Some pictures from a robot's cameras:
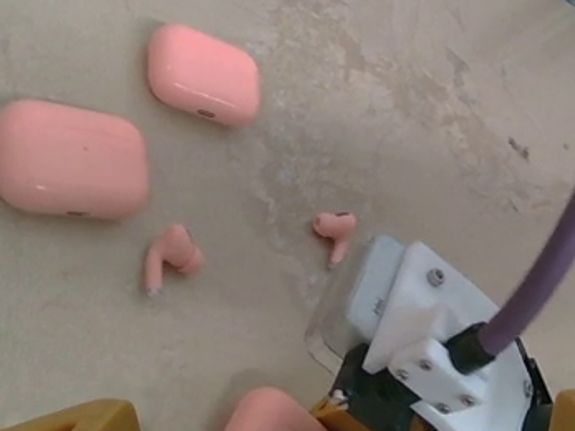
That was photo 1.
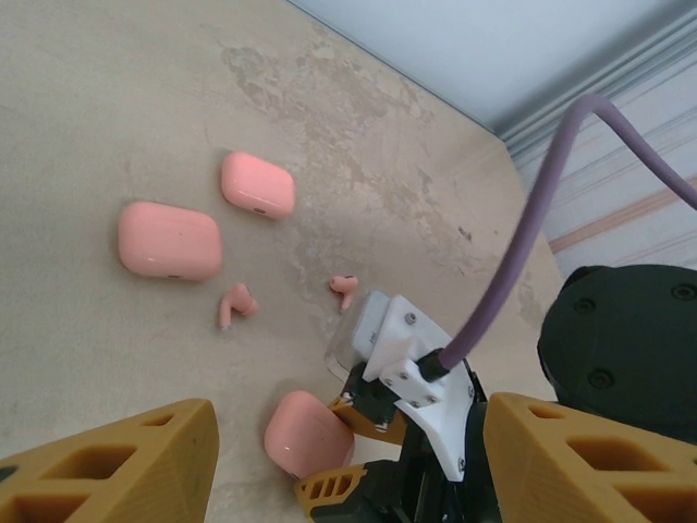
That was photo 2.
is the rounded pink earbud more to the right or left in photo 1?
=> Left.
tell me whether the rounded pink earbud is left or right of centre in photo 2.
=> Left.
